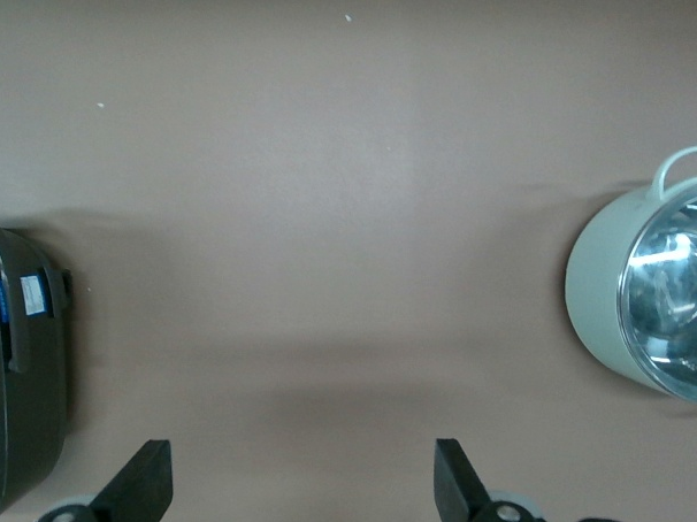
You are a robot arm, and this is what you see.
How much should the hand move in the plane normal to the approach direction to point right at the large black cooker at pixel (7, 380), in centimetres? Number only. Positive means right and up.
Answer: -33.0, -6.7
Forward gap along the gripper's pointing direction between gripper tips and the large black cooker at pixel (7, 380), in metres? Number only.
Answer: 0.292
